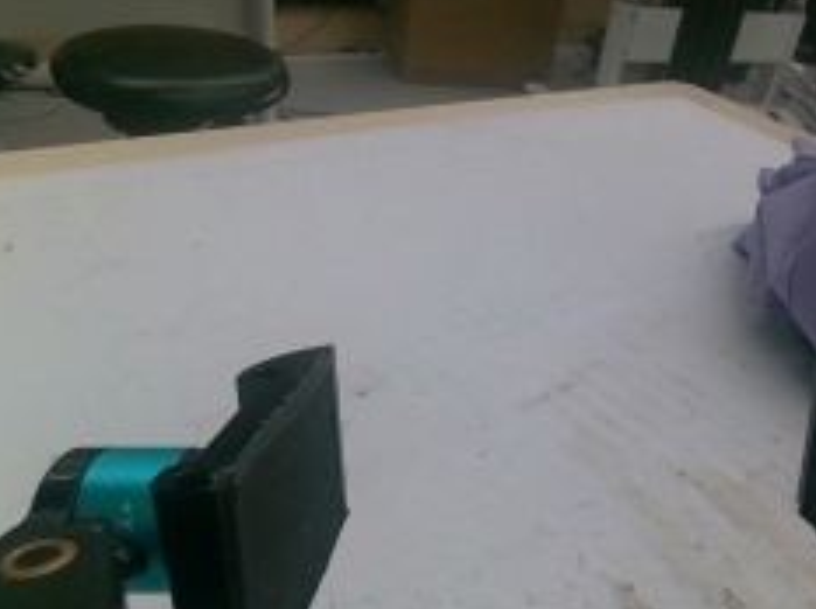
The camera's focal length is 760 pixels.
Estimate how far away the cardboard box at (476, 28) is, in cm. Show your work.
Real span ≈ 54.4 cm
Endpoints: (390, 28), (555, 28)
Span in pixels = 555 - 390 = 165 px
Distance from the camera = focal length * real span / span in pixels = 760 * 54.4 / 165 = 250.6 cm
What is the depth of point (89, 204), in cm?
33.7
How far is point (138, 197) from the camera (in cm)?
35.0
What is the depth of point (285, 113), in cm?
213.1
